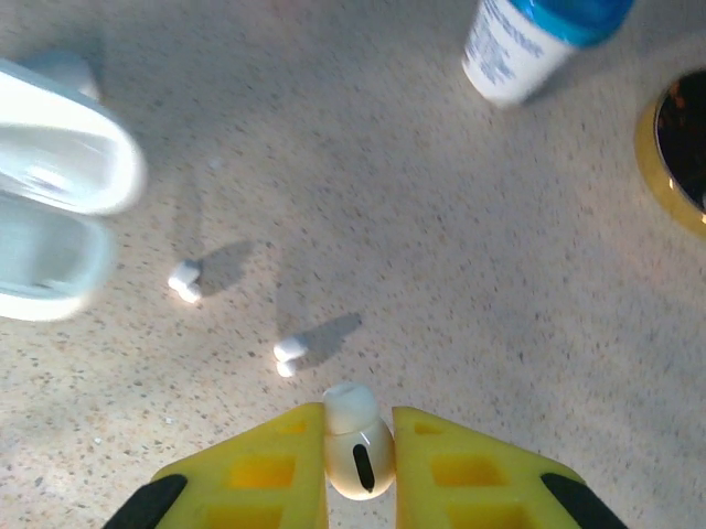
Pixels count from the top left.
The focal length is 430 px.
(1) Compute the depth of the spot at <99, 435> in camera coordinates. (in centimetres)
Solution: Approx. 25.5 centimeters.
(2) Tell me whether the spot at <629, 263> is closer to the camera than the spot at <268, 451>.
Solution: No.
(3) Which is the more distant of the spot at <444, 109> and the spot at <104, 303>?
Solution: The spot at <444, 109>.
